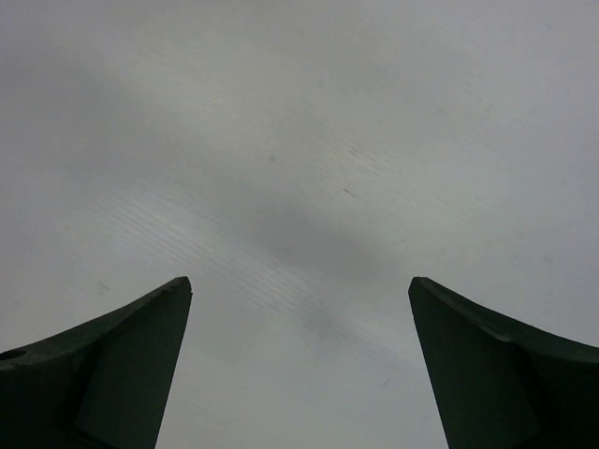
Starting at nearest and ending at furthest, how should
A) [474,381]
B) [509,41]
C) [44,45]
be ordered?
[474,381]
[509,41]
[44,45]

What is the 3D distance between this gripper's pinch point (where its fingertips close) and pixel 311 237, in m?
0.126

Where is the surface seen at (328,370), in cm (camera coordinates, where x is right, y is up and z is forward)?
(1.9, -10.9, 27.9)

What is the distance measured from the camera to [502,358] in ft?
0.269

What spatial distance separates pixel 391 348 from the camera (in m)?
0.274

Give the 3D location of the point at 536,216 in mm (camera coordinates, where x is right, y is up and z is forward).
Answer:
(166, 8, 261)

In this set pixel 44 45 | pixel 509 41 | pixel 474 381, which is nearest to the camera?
pixel 474 381

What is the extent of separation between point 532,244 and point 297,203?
172 millimetres

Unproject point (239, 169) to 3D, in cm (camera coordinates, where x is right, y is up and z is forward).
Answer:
(-4.8, 4.3, 27.4)

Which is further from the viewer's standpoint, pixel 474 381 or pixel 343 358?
pixel 343 358

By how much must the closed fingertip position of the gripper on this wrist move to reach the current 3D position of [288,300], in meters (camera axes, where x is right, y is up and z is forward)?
(-0.010, -0.032, 0.129)

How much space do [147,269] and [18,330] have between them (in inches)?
4.84

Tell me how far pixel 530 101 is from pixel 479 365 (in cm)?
23.4

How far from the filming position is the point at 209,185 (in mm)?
277

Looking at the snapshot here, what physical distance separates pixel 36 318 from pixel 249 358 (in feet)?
0.582

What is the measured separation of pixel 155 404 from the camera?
114 mm

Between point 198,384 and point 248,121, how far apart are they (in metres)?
0.207

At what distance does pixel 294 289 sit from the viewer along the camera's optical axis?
0.908 feet

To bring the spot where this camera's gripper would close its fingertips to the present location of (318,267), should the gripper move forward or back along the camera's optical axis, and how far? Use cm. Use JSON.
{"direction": "forward", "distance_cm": 12.6}

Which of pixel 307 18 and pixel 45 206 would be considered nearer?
pixel 307 18

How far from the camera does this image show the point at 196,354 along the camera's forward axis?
28.6 cm

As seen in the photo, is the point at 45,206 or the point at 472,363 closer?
the point at 472,363

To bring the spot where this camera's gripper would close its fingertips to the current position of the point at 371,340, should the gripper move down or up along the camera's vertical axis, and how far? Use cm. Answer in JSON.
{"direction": "down", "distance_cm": 6.1}

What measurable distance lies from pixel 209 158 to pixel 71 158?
0.110m

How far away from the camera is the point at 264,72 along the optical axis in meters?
0.268

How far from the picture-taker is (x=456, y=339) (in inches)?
4.19

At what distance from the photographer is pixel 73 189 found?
285 mm
